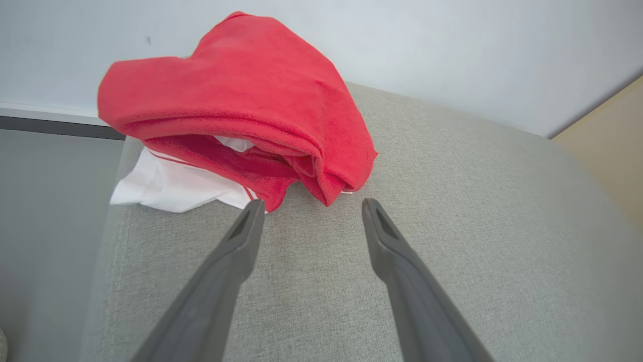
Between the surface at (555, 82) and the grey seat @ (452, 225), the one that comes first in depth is the grey seat @ (452, 225).
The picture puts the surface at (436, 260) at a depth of 19.6 centimeters.
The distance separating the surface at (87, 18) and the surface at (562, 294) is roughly 71.6 centimeters.
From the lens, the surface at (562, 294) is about 22.8 centimeters away.
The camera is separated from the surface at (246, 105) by 12.9 centimeters.
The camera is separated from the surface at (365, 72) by 48.0 centimeters.
